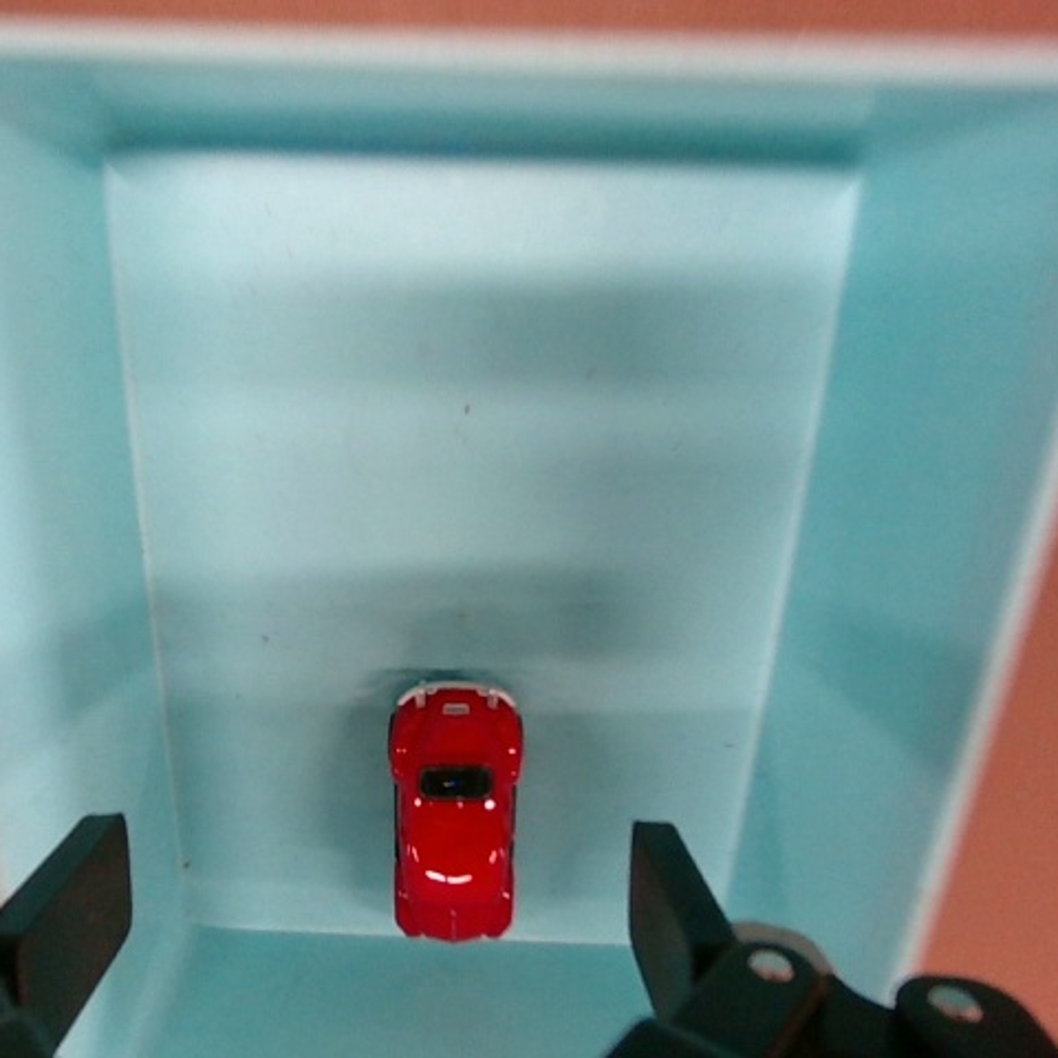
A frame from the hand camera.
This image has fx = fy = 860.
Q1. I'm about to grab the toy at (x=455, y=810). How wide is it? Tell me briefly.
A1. About 40 mm.

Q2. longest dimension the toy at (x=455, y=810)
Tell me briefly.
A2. 88 mm end to end.

